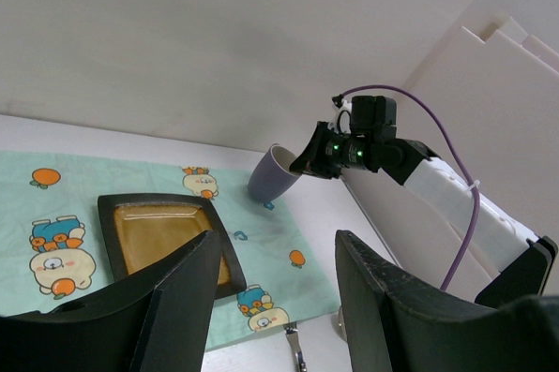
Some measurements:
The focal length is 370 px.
distance, fingertips to the mint-green cartoon placemat @ (46,249): 44.3 centimetres
